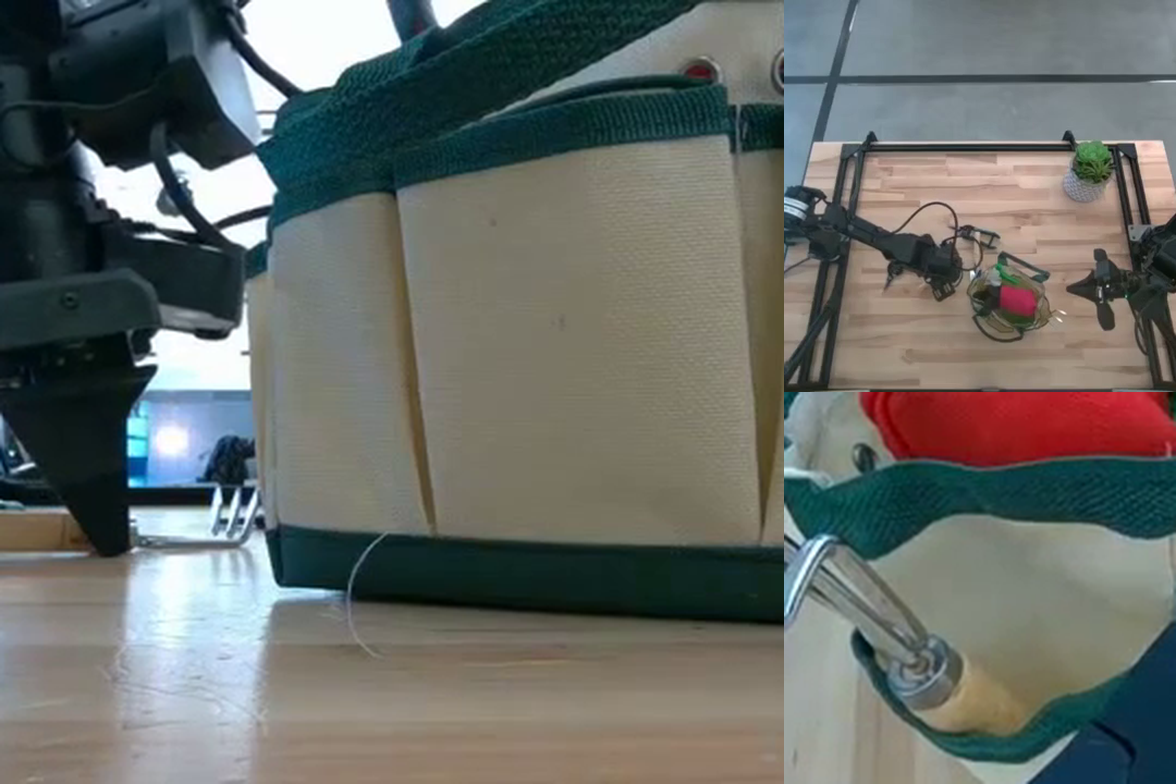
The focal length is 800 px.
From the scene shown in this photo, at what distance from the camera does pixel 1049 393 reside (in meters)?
0.172

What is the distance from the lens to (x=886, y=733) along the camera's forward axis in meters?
0.335

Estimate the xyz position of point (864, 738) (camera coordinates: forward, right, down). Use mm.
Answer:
(338, -43, 59)

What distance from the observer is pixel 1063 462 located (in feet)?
0.502

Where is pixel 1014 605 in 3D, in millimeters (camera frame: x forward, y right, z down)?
(176, 8, 4)

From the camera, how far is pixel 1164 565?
0.166 m

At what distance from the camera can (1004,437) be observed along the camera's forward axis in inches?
6.78

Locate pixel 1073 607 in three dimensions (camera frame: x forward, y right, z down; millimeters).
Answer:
(174, 20, 4)

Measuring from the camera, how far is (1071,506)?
15.9cm

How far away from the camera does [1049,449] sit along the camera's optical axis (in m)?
0.172

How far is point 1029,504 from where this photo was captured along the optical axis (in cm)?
16.0

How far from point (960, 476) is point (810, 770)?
0.211 meters

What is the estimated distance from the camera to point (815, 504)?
171mm
